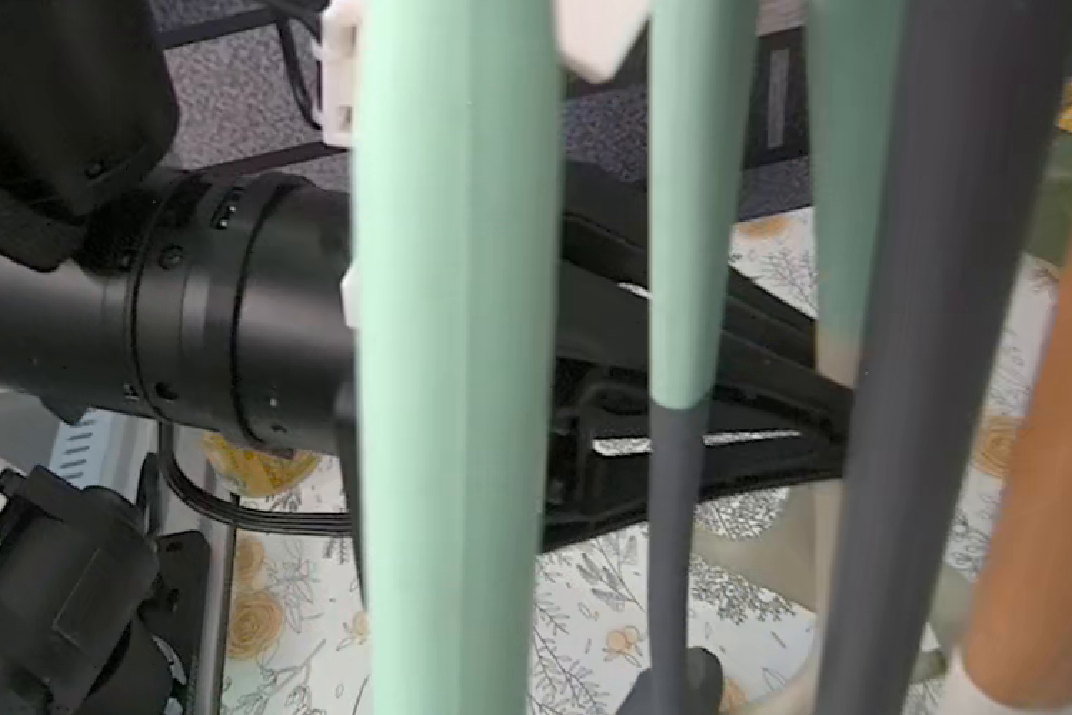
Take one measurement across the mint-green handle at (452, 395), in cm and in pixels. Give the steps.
True span ≈ 1.1 cm
Edge pixels: (357, 393), (549, 398)
Span in pixels = √((549 - 357)² + (398 - 393)²) = 192 px
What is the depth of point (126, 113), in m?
0.18
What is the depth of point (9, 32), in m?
0.16
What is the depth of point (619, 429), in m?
0.19
